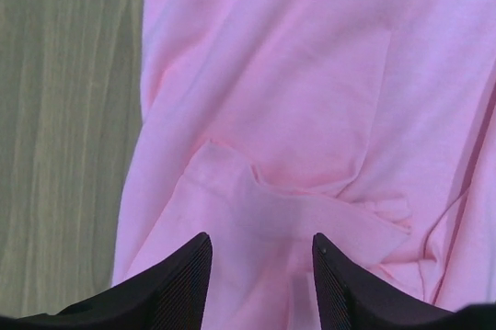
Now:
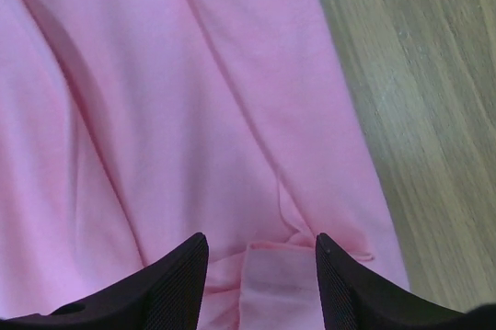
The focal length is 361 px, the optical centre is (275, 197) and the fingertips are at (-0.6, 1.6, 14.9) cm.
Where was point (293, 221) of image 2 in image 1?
[434, 247]
